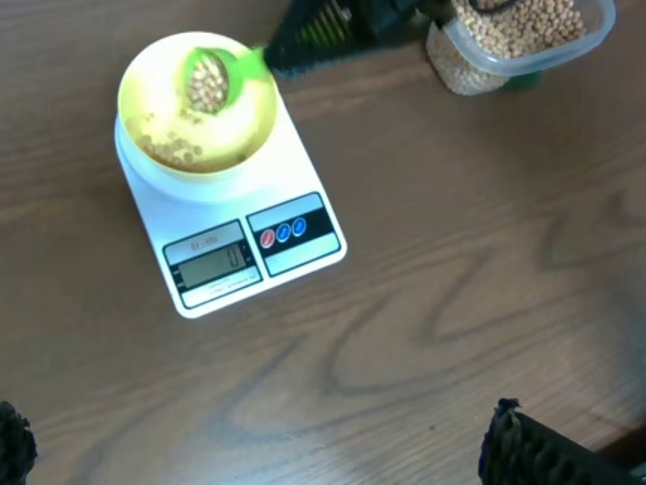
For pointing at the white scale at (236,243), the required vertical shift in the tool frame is down.
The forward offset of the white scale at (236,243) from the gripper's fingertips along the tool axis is 29.4 cm.
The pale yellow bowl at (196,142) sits 32.1 cm from the gripper's fingertips.
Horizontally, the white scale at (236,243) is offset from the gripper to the left.
